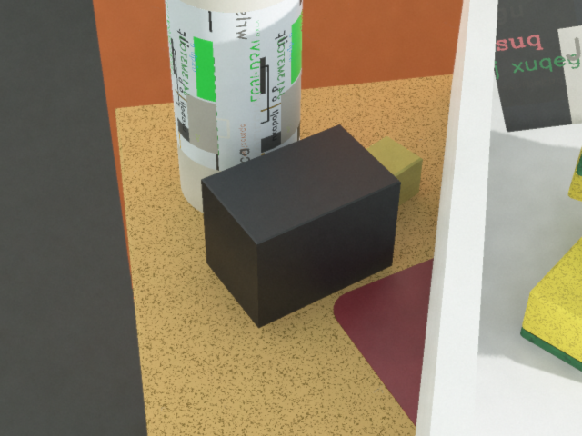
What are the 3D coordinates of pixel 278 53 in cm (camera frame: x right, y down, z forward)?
(-0.7, -9.0, 58.7)

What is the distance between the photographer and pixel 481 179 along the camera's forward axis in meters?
0.43

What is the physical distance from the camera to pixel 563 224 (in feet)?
2.16

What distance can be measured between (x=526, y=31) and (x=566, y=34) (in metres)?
0.02

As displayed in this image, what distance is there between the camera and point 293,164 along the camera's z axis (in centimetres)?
59.7

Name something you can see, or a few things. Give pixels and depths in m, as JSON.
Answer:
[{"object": "box", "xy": [299, 223], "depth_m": 0.563}]

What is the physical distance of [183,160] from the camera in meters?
0.65

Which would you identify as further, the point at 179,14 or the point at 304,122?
the point at 304,122

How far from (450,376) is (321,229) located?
8.70 inches

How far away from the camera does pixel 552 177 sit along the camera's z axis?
68.9 centimetres

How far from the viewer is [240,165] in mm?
596

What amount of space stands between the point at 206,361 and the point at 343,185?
0.396 feet

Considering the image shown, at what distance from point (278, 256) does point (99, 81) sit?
132.1 cm

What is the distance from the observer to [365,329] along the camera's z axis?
59.8 centimetres

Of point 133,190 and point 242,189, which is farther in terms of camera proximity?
point 133,190

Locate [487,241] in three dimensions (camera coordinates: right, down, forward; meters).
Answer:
(0.118, 0.014, 0.647)

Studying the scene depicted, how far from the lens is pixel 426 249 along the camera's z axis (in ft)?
2.12

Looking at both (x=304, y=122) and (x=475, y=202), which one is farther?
(x=304, y=122)
